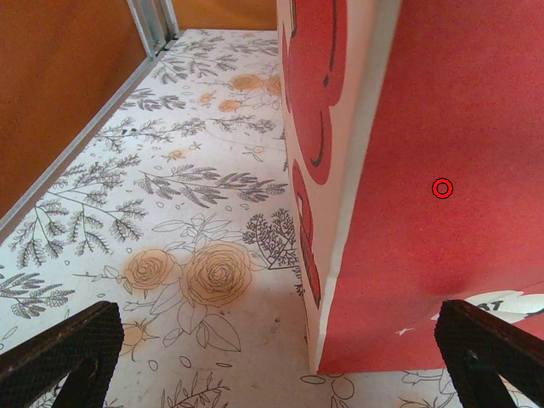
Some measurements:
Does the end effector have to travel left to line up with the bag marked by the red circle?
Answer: No
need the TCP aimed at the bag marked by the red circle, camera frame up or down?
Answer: Up
